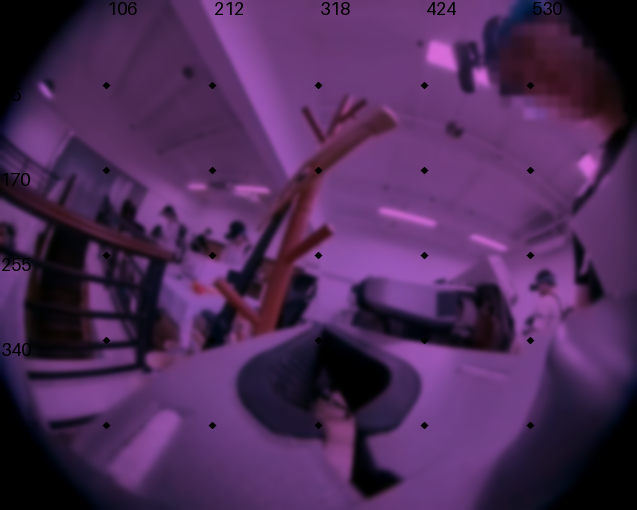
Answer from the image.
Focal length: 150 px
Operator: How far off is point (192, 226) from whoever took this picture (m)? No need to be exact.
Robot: Roughly 4.9 m.
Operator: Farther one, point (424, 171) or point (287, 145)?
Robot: Point (424, 171).
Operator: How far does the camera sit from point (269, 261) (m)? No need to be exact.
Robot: Roughly 4.4 m.
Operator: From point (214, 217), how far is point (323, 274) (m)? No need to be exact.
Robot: Roughly 4.5 m.
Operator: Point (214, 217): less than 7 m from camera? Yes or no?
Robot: Yes.
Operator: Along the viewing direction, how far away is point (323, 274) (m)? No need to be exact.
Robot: Roughly 3.9 m.
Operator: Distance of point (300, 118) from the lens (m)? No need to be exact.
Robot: Roughly 1.5 m.
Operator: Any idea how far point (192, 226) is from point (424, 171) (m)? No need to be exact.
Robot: Roughly 7.5 m.
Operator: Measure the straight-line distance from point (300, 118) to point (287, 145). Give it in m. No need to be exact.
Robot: Roughly 0.5 m.
